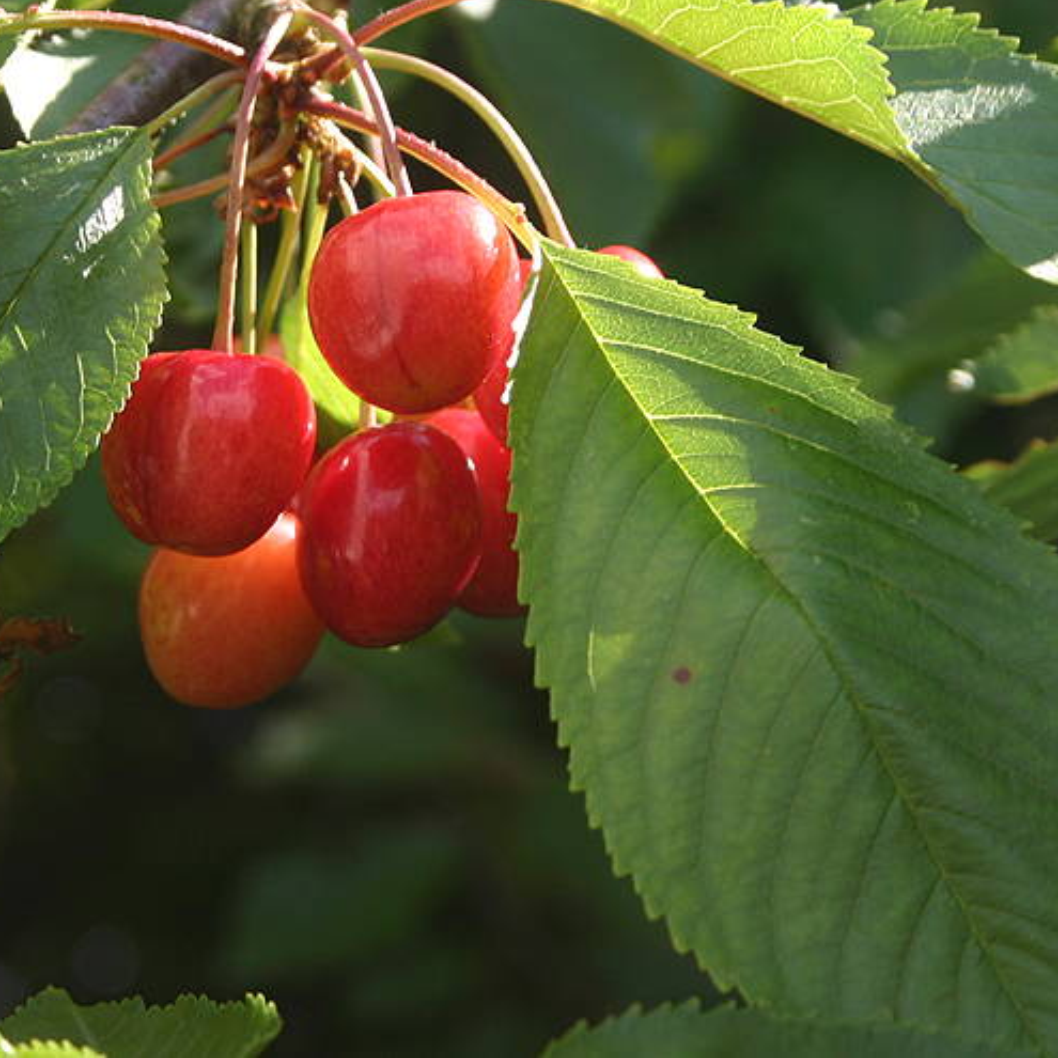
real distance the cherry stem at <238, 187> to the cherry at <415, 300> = 2.1 cm
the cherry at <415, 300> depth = 17.7 cm
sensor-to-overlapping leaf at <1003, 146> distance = 18.6 cm
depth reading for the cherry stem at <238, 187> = 18.6 cm
